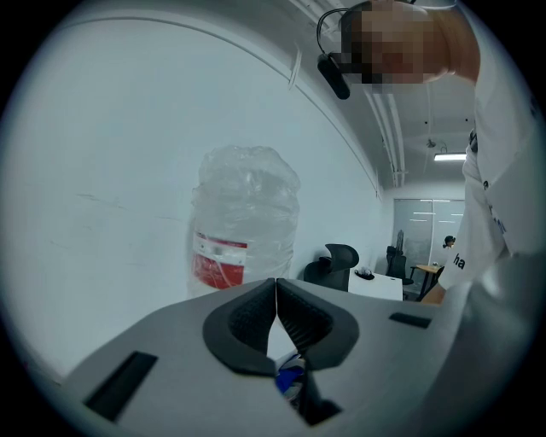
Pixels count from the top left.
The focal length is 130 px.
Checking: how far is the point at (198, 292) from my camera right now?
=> 8.4 inches.
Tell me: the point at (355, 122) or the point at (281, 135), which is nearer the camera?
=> The point at (281, 135).
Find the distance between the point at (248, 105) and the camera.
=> 17.8 inches.
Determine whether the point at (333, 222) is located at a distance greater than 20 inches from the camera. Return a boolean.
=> True
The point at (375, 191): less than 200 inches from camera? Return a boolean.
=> True
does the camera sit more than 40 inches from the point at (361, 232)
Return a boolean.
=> True
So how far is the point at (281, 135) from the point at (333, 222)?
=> 27.4 inches.
